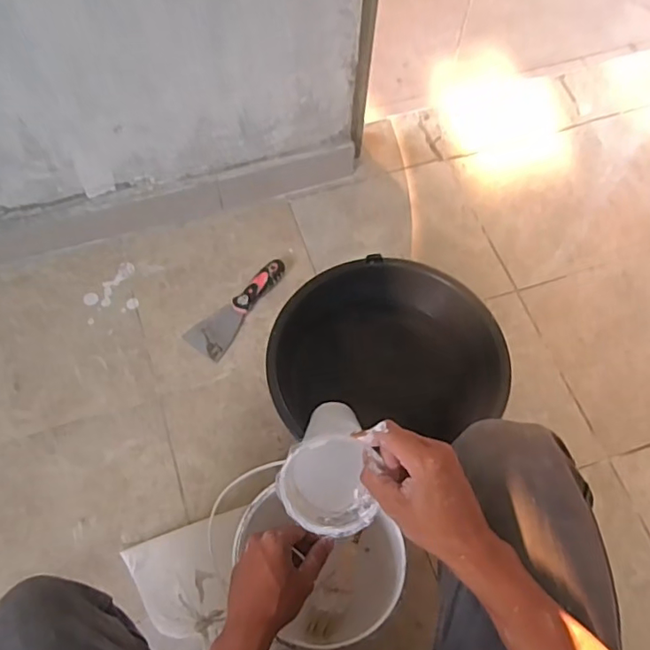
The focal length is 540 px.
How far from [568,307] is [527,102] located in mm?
449

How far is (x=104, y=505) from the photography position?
0.704m

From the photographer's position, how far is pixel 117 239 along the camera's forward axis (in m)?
0.899

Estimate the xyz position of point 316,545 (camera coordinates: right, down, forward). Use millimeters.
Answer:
(-9, 220, 512)

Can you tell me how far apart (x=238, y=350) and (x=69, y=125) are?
1.215 ft

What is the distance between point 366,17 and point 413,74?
424mm

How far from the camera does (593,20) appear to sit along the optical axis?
129.1 centimetres

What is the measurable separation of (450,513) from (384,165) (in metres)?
0.736

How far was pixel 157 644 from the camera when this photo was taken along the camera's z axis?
2.040 feet

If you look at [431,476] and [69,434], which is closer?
[431,476]

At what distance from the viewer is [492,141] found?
3.505 ft

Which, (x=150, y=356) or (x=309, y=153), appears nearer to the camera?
(x=150, y=356)

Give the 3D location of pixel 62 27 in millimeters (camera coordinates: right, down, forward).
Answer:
(-297, -327, 660)

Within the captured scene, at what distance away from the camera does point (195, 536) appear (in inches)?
23.17

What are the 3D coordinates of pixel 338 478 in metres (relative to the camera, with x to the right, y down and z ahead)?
(0.012, 0.145, 0.489)

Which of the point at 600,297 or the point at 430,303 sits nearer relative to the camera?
the point at 430,303

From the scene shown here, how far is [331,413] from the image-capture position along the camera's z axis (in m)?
0.561

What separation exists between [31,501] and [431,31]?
1.174m

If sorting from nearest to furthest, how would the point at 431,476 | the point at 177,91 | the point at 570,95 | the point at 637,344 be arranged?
1. the point at 431,476
2. the point at 177,91
3. the point at 637,344
4. the point at 570,95

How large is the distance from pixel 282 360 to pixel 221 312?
0.839ft

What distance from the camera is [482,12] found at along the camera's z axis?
128.5 cm

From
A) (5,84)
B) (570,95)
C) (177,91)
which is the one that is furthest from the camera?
(570,95)

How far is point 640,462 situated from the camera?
2.476ft
